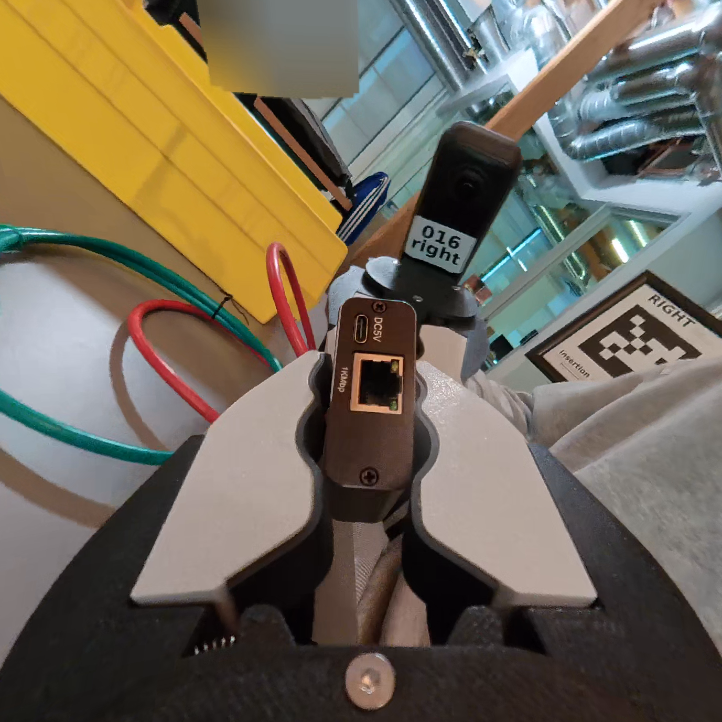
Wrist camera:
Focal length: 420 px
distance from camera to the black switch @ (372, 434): 10.3 centimeters
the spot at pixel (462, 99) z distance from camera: 502.8 centimeters
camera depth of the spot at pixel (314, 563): 7.0 centimeters
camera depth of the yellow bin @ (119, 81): 30.0 centimeters
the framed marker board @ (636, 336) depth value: 81.6 centimeters
